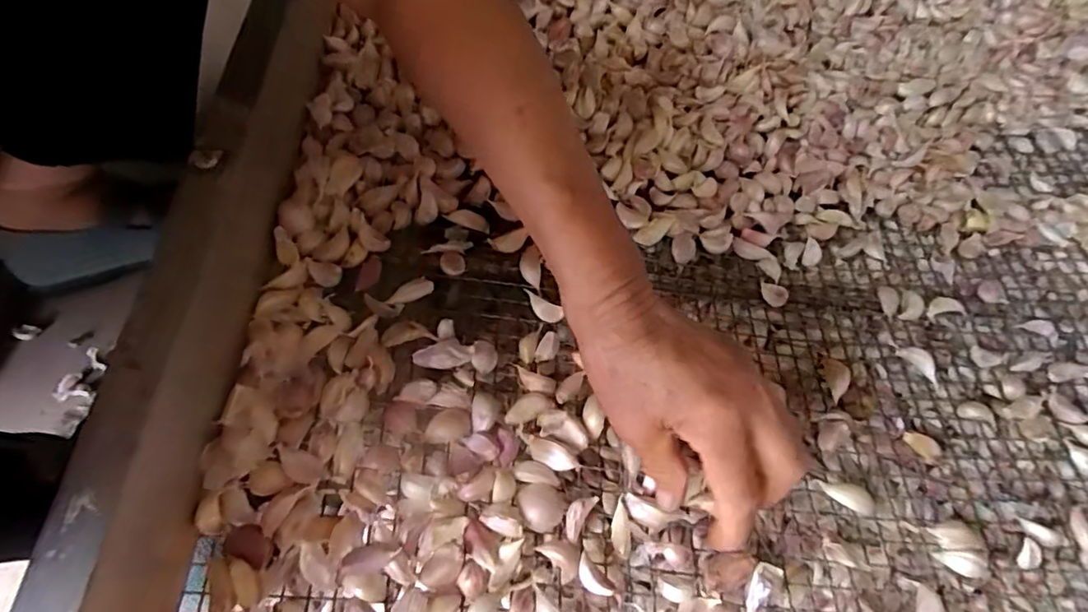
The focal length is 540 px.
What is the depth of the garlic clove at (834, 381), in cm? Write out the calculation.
Edge pixels: (822, 359), (839, 400)
Actual span ≈ 3.1 cm
Span in pixels = sqrt((839 - 822)^2 + (400 - 359)^2) = 44 px
Depth = focal length * actual span / span in pixels = 540 * 3.1 / 44 = 38.0 cm
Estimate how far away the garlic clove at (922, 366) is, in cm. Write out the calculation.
Edge pixels: (896, 350), (937, 384)
Actual span ≈ 3.8 cm
Span in pixels = sqrt((937 - 896)^2 + (384 - 350)^2) = 53 px
Depth = focal length * actual span / span in pixels = 540 * 3.8 / 53 = 38.7 cm
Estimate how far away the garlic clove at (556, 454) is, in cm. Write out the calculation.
Edge pixels: (527, 441), (579, 467)
Actual span ≈ 3.4 cm
Span in pixels = sqrt((579 - 527)^2 + (467 - 441)^2) = 58 px
Depth = focal length * actual span / span in pixels = 540 * 3.4 / 58 = 31.7 cm
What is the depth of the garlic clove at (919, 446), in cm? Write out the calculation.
Edge pixels: (904, 432), (937, 462)
Actual span ≈ 3.0 cm
Span in pixels = sqrt((937 - 904)^2 + (462 - 432)^2) = 45 px
Depth = focal length * actual span / span in pixels = 540 * 3.0 / 45 = 36.0 cm
